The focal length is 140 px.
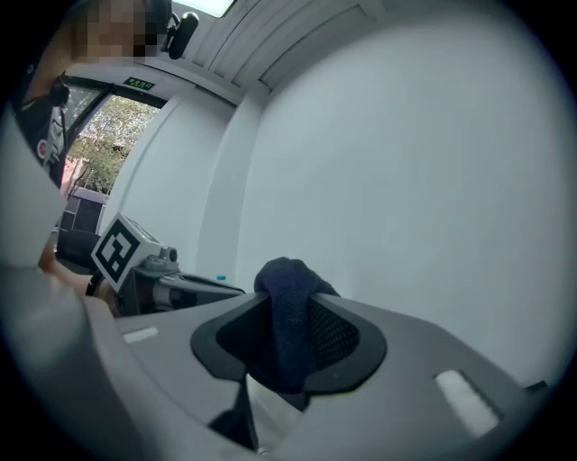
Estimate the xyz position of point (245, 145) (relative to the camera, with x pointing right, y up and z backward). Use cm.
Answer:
(-30.5, 57.5, -82.5)

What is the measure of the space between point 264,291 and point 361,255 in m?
0.23

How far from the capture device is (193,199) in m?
0.82

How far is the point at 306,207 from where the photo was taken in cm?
40.4

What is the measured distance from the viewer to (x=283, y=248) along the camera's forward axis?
0.44 m

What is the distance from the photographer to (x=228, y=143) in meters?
0.74

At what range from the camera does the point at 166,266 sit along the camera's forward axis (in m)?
0.13

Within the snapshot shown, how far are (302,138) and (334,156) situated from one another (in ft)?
0.72

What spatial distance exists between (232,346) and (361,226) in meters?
0.30

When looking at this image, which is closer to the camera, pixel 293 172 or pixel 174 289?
pixel 174 289

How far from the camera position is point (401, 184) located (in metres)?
0.22

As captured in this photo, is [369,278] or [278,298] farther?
[369,278]

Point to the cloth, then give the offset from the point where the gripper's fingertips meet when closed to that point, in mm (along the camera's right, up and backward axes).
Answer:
(287, 289), offset (5, 6, 6)

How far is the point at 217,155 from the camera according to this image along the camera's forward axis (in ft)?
2.40

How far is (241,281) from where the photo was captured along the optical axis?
0.60 metres

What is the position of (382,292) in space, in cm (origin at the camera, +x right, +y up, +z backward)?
(17.5, -12.0, -21.5)

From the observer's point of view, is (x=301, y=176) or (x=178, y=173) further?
(x=178, y=173)

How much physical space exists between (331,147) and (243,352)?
0.49 metres
